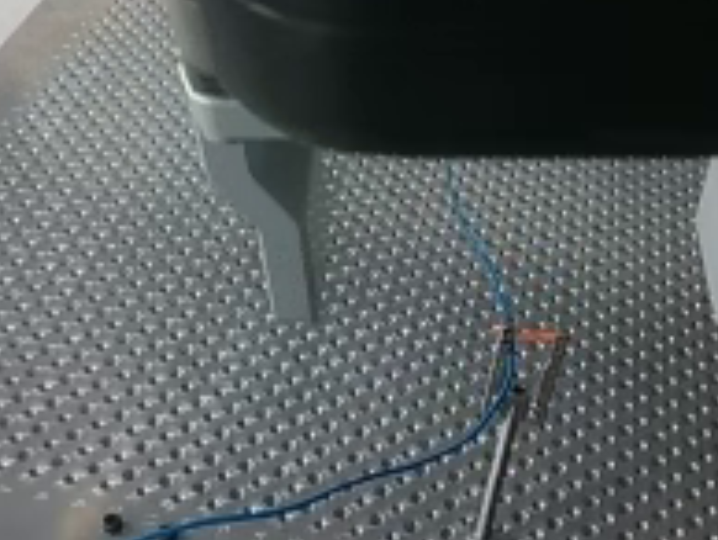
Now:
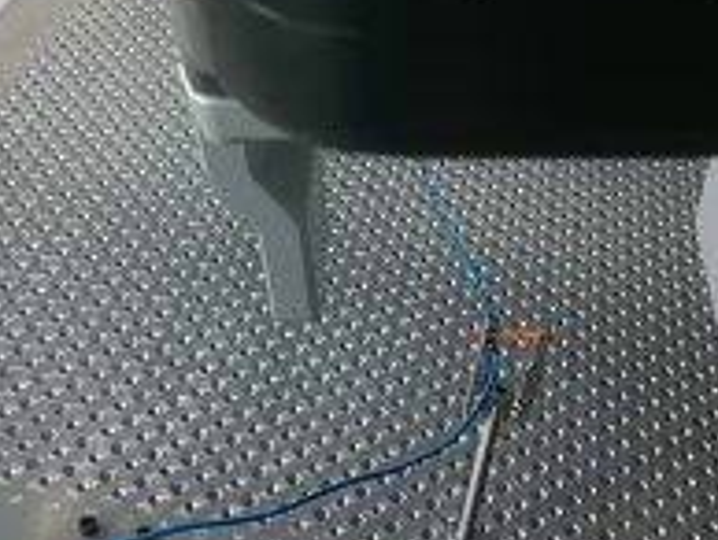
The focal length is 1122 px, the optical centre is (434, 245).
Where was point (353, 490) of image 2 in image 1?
[372, 488]
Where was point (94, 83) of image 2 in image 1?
[120, 86]
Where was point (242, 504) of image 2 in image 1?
[264, 503]
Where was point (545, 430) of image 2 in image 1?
[564, 431]
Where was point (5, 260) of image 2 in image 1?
[32, 262]
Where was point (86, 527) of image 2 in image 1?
[111, 524]
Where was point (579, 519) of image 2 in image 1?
[596, 519]
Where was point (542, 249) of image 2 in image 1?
[562, 251]
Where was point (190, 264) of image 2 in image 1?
[213, 266]
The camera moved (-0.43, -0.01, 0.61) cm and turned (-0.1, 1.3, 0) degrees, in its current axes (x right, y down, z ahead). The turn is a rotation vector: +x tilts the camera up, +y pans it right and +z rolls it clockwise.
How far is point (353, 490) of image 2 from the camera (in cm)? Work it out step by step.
Match in image 1: (372, 488)
Lens distortion: small
Corrected for the turn = (372, 488) rotated by (0.1, -1.3, 0) degrees = (346, 486)
Parallax in x = 346 - 353 = -7 px, too small to triangulate
Estimated depth ≈ 63.5 cm
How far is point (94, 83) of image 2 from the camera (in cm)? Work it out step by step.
Match in image 1: (120, 86)
Lens distortion: small
Corrected for the turn = (120, 86) rotated by (0.1, -1.3, 0) degrees = (92, 83)
Parallax in x = 92 - 94 = -2 px, too small to triangulate
Estimated depth ≈ 91.2 cm
